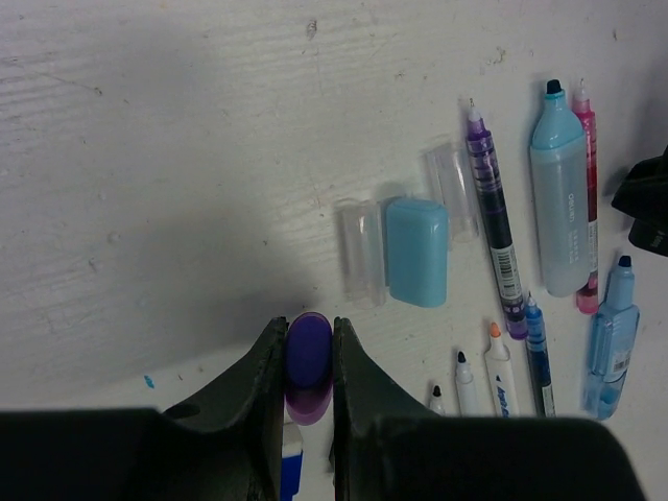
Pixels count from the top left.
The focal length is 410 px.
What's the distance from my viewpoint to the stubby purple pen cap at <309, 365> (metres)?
About 0.117 metres.
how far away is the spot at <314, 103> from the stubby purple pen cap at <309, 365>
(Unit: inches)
About 3.3 inches.
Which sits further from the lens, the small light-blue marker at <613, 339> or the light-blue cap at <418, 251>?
The small light-blue marker.
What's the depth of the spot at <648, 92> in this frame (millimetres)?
About 185 millimetres.
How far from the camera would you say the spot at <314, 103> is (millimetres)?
About 133 millimetres.
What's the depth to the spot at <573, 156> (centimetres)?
About 16.6 centimetres.
